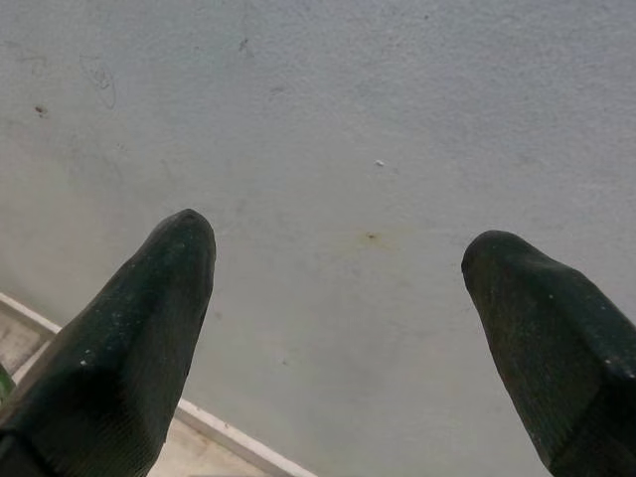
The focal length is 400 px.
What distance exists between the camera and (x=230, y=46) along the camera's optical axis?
0.370m

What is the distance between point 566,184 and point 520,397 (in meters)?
0.289

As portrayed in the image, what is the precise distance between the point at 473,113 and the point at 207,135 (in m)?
0.281

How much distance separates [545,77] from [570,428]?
10.98 inches

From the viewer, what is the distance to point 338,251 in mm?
460

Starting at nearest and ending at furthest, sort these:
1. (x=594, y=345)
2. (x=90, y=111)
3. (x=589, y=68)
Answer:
(x=594, y=345), (x=589, y=68), (x=90, y=111)

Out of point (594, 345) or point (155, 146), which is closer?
point (594, 345)

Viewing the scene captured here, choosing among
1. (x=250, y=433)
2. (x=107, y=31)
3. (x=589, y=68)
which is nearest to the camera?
(x=589, y=68)

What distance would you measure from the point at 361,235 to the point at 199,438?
0.692m

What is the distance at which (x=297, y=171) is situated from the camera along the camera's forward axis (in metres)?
0.419

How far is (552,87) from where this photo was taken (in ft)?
0.910

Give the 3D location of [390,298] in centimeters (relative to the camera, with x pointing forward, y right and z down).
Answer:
(46.3, 8.4, 7.3)

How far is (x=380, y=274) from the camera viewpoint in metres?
0.450

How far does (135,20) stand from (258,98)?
154mm

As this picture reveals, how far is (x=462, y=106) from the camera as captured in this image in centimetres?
30.9

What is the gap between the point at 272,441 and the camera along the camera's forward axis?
0.872m

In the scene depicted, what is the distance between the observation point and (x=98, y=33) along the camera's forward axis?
443mm

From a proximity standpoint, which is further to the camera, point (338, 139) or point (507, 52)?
point (338, 139)

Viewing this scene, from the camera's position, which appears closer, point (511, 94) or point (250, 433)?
point (511, 94)

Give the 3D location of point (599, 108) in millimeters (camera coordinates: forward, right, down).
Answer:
(273, 193, -86)

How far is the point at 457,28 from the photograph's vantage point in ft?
0.920

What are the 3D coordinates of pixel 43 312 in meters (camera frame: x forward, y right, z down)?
(0.997, -0.680, 0.193)
